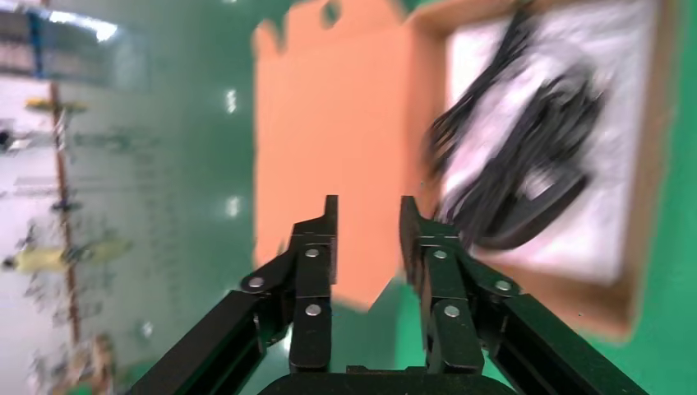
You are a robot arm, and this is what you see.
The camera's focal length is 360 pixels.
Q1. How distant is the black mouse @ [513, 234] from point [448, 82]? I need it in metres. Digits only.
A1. 0.147

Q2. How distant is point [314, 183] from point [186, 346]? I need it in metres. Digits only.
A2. 0.318

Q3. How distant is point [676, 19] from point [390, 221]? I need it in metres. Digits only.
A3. 0.238

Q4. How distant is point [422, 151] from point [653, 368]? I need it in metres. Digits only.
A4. 0.235

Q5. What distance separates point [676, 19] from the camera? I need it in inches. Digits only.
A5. 8.7

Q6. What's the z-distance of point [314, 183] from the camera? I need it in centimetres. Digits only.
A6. 39.7

